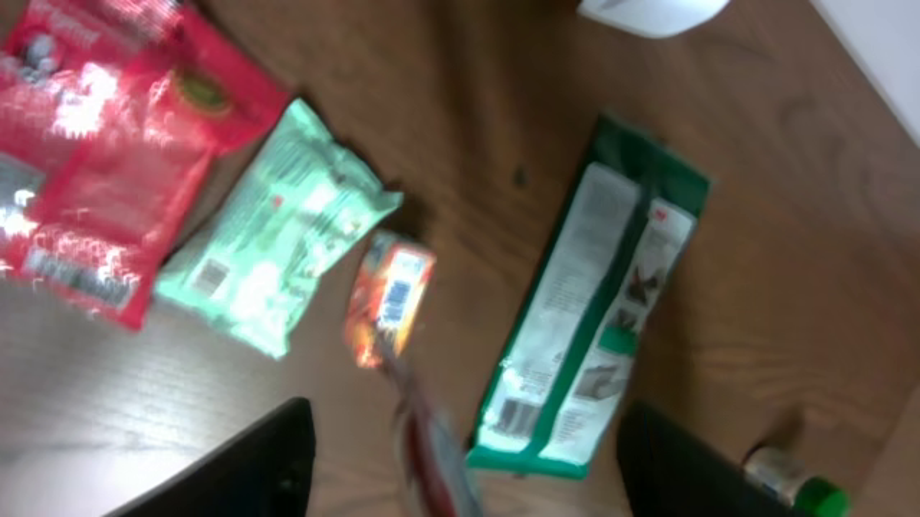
| the small orange box at [394, 273] lateral side vs the fingertips | Left. |
| the red snack bag at [190, 101] offset left or right of the jaws | 130 millimetres left. |
| the small orange box at [394, 273] forward offset from the fingertips along the gripper's pointing direction | 164 millimetres. |
| jaw tips to the red snack bag at [190, 101] forward along the gripper's axis | 161 millimetres. |
| Camera frame vertical offset sign from the tool axis for the red snack bag at [190, 101] | Up. |
